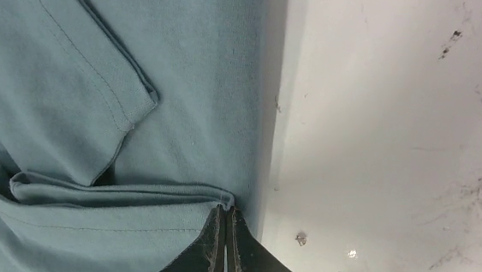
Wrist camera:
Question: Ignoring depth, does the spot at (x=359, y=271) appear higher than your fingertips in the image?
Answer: no

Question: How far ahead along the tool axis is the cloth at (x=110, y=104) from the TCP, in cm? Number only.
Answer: 4.7

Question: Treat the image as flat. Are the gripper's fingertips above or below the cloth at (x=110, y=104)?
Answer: below

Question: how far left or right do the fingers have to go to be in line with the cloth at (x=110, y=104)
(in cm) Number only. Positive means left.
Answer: +5.6

